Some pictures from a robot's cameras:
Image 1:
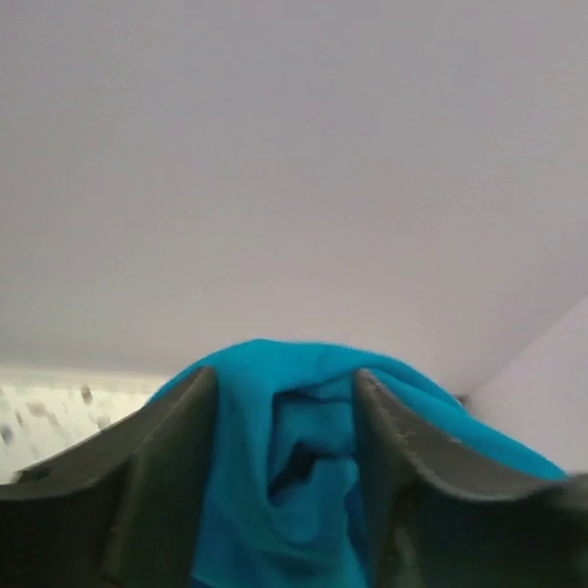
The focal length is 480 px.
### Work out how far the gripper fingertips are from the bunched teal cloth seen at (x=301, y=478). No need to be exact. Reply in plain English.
3 centimeters in a straight line.

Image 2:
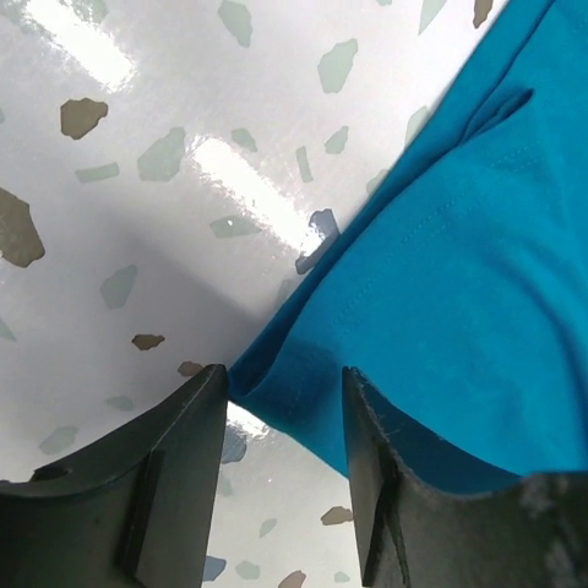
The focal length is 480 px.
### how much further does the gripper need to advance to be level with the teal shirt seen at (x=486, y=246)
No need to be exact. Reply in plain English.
5 centimeters.

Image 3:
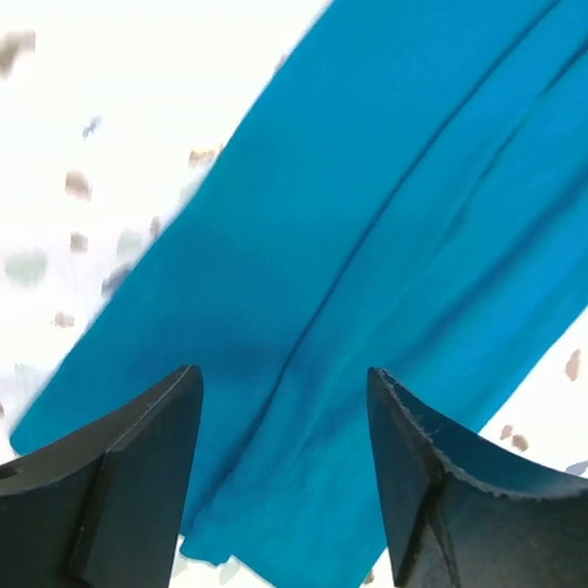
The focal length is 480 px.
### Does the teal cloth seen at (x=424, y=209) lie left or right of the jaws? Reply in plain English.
Right, judging by the image.

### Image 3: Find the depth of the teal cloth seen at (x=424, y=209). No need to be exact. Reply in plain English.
The teal cloth seen at (x=424, y=209) sits about 22 centimeters away.

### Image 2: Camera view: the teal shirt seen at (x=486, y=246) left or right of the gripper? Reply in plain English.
From what I can see, right.

